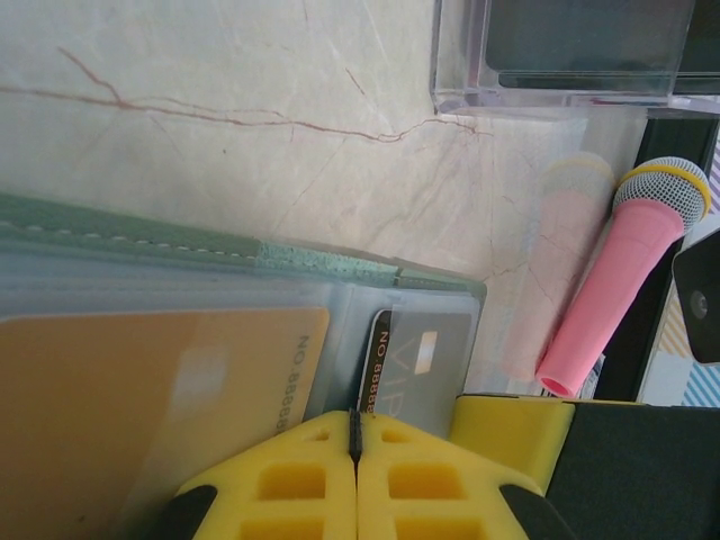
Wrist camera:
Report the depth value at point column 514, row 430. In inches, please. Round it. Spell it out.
five inches
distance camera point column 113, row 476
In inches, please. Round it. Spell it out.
two inches
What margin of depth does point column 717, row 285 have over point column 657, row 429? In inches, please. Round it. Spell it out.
two inches
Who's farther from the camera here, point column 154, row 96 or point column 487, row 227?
point column 487, row 227
